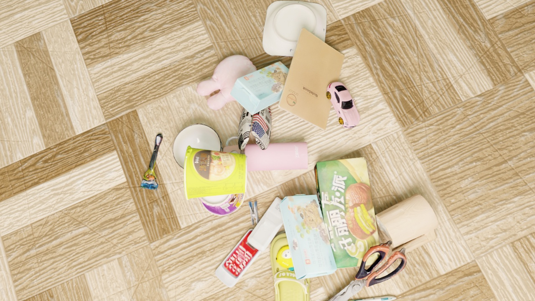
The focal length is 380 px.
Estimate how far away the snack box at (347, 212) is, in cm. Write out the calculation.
Edge pixels: (339, 159), (357, 266)
True size ≈ 24.4 cm
Apparent size = √((357 − 339)² + (266 − 159)²) = 109 px
Distance from the camera = focal length × true size ÷ apparent size = 380 × 24.4 ÷ 109 = 85.1 cm
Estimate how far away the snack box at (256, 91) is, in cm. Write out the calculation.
Edge pixels: (234, 99), (288, 69)
True size ≈ 14.6 cm
Apparent size = √((288 − 234)² + (99 − 69)²) = 62 px
Distance from the camera = focal length × true size ÷ apparent size = 380 × 14.6 ÷ 62 = 89.5 cm
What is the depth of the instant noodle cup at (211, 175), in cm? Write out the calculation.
Edge pixels: (183, 172), (246, 172)
True size ≈ 12.9 cm
Apparent size = 246 − 183 = 63 px
Distance from the camera = focal length × true size ÷ apparent size = 380 × 12.9 ÷ 63 = 77.8 cm
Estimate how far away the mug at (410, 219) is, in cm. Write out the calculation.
Edge pixels: (380, 238), (434, 211)
True size ≈ 13.1 cm
Apparent size = √((434 − 380)² + (238 − 211)²) = 60 px
Distance from the camera = focal length × true size ÷ apparent size = 380 × 13.1 ÷ 60 = 83.0 cm
